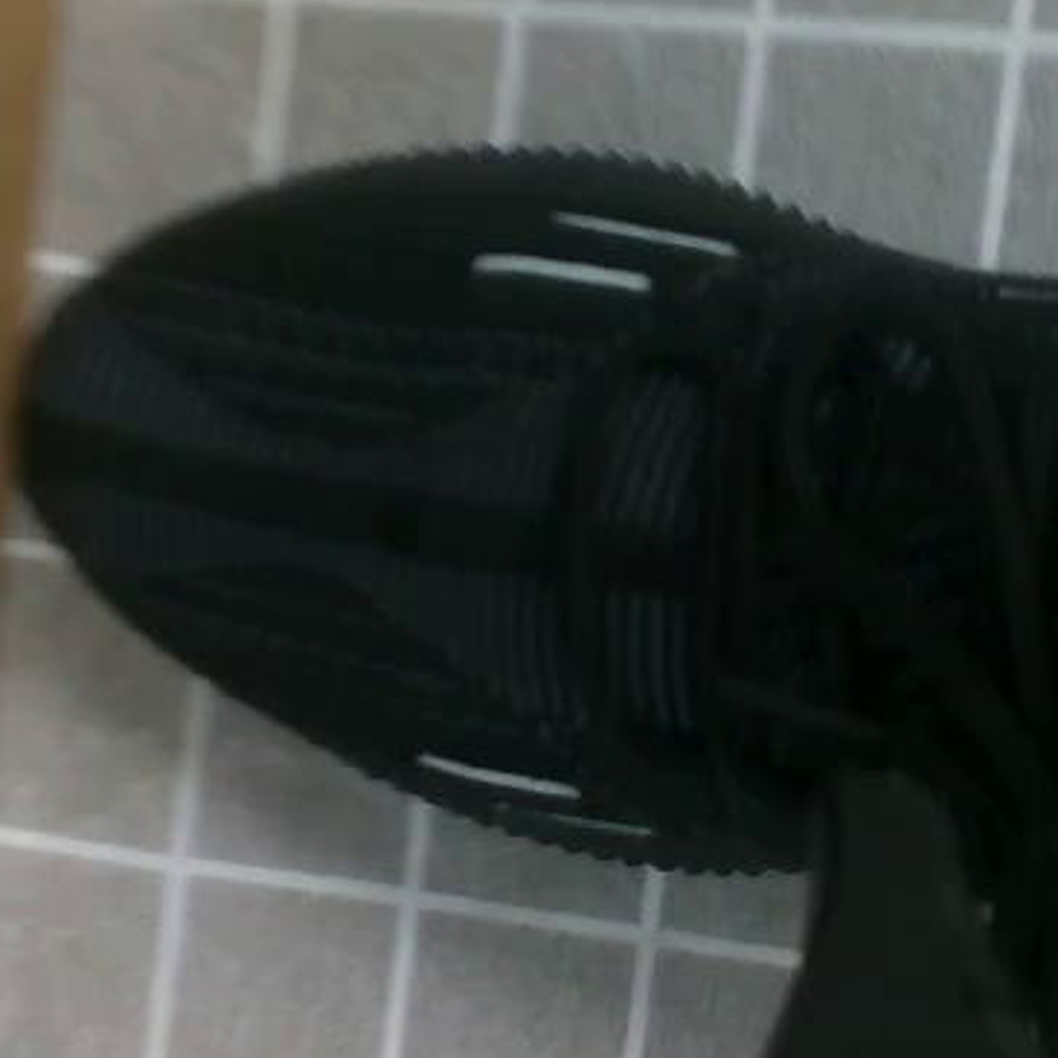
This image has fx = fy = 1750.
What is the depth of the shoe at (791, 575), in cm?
24.7
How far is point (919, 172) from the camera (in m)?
0.261
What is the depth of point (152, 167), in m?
0.283
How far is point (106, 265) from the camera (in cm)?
26.8
